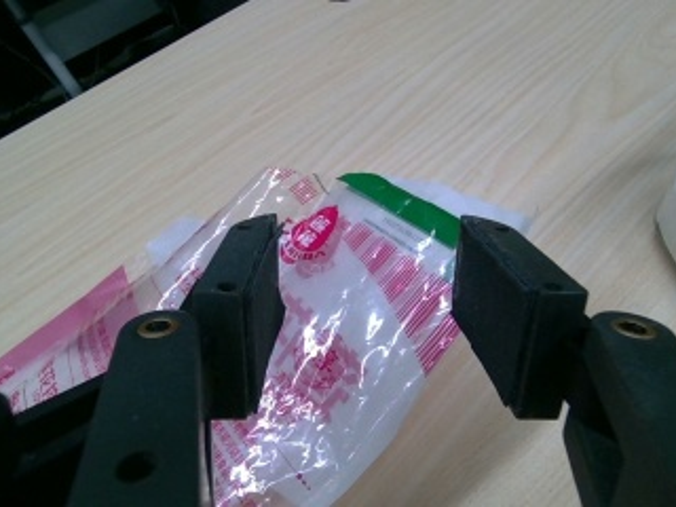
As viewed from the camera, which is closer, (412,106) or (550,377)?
(550,377)

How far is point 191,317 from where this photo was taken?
78 millimetres

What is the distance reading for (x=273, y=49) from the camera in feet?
1.241

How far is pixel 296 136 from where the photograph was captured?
11.72 inches

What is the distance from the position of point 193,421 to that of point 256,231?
0.172ft

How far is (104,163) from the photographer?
322mm

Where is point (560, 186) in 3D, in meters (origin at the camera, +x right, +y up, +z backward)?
(0.111, 0.033, -0.228)

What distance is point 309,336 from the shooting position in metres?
0.159

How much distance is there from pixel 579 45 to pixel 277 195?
0.241 meters

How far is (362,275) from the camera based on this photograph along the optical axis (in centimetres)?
16.3

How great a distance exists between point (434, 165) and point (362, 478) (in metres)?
0.165

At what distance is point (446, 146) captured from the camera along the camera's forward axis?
0.864ft

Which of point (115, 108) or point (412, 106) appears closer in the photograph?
point (412, 106)

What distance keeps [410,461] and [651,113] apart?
0.741 ft

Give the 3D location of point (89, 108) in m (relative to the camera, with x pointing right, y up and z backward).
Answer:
(-0.205, 0.120, -0.377)

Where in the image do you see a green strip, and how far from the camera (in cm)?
(402, 205), 17.3 cm

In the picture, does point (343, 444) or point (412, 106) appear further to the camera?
point (412, 106)

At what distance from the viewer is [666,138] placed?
23.5 cm
